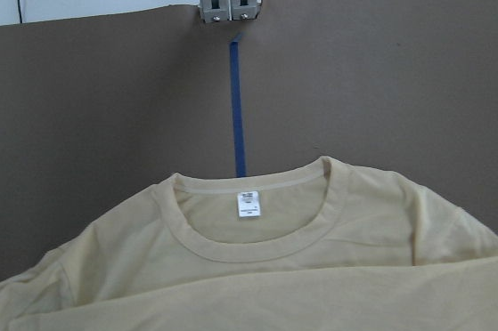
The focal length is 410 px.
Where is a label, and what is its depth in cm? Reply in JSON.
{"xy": [249, 205], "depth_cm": 41.2}
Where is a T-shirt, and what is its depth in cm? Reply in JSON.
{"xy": [326, 257], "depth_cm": 39.1}
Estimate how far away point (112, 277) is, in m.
0.401
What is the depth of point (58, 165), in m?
0.447
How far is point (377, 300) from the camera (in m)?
0.373
